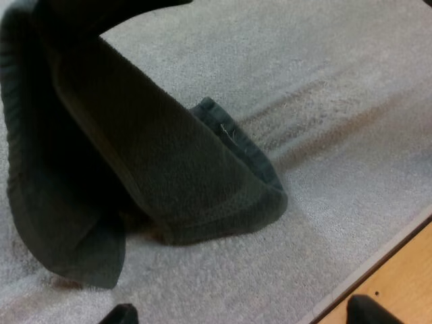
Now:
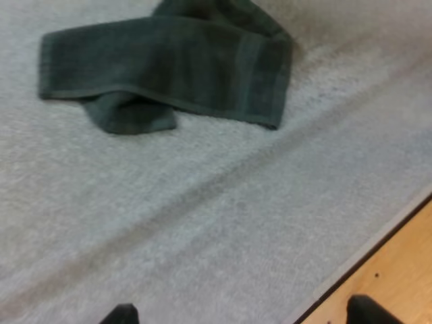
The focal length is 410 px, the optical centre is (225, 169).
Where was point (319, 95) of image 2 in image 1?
[321, 116]
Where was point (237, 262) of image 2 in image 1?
[239, 277]
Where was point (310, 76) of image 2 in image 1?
[313, 97]
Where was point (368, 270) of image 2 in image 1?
[368, 288]
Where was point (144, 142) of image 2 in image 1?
hidden
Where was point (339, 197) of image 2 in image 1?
[340, 215]
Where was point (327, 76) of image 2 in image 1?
[328, 97]
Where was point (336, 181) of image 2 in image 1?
[337, 199]
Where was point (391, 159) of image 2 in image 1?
[391, 179]
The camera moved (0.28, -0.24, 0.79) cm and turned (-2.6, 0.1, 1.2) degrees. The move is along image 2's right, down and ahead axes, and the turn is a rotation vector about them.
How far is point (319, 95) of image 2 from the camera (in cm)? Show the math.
Match in image 1: (321, 116)
Lens distortion: small
Without the rotation = (321, 116) rotated by (2.6, -0.1, -1.2) degrees = (320, 95)
Shift in x = 320 - 319 = 1 px, too small to triangulate
Depth ≈ 47.8 cm
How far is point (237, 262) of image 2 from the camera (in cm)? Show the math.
Match in image 1: (239, 277)
Lens distortion: small
Without the rotation = (239, 277) rotated by (2.6, -0.1, -1.2) degrees = (240, 257)
Shift in y = 257 - 262 = -5 px, too small to triangulate
Depth ≈ 37.4 cm
